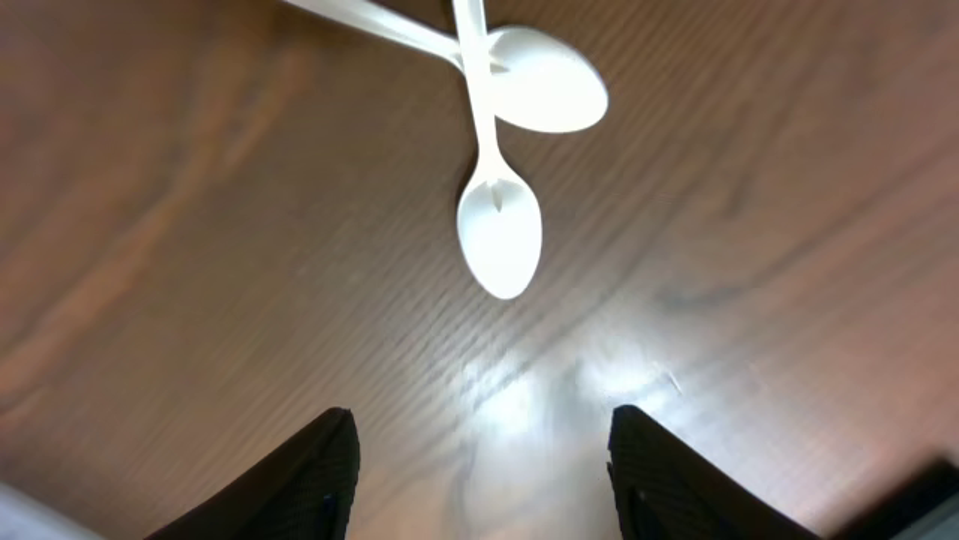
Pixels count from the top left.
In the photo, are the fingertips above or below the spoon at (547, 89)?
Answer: Below
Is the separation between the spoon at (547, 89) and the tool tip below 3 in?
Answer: No
